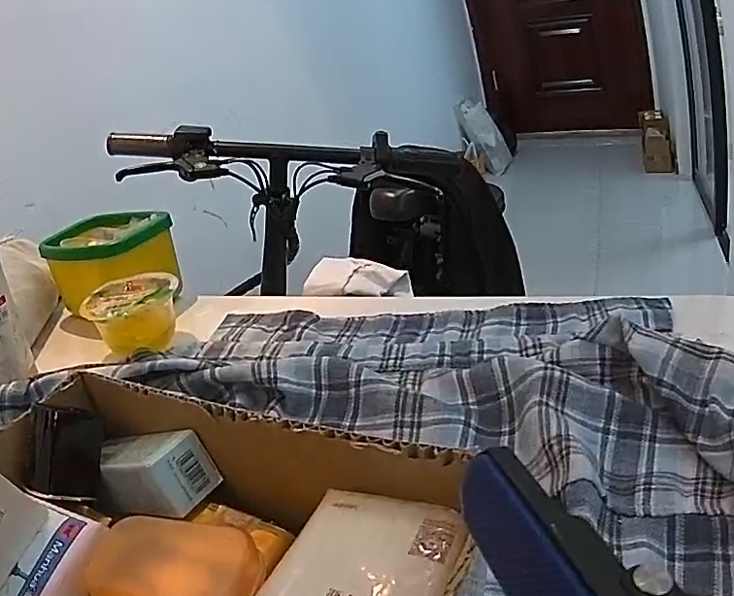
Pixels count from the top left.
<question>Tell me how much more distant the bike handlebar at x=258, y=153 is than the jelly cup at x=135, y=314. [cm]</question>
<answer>32.8 centimeters.</answer>
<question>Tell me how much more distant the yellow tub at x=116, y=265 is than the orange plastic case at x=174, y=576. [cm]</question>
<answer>34.0 centimeters.</answer>
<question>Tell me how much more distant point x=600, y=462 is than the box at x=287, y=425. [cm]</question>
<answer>8.2 centimeters.</answer>
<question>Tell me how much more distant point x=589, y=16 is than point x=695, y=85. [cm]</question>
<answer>96.0 centimeters.</answer>
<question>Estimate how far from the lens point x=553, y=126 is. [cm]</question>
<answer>380.7 centimeters.</answer>
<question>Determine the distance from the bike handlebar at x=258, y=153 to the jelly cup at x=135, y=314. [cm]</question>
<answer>39.1 centimeters.</answer>
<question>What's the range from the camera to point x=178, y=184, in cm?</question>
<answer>122.8 centimeters.</answer>
